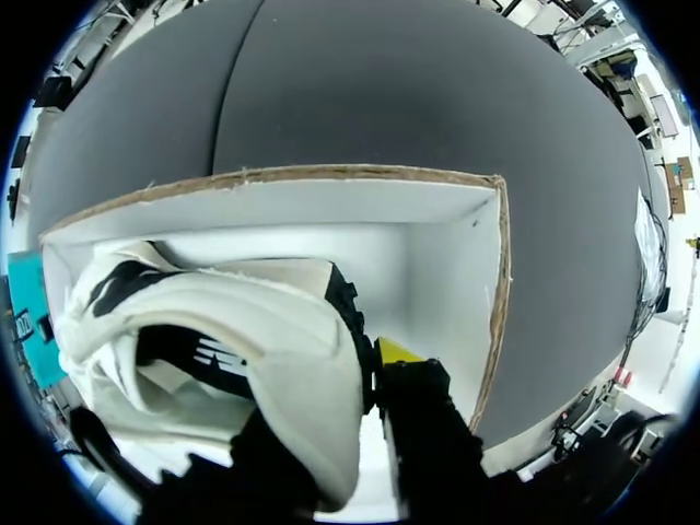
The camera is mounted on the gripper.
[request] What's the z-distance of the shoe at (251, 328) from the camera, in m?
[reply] 0.063 meters
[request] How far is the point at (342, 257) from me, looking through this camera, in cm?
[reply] 16.0 centimeters
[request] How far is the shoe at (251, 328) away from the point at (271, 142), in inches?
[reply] 5.9 inches
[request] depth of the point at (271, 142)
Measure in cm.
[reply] 15.6 centimeters
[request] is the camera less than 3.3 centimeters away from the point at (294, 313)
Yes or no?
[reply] No
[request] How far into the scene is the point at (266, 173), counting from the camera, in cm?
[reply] 6.1 centimeters
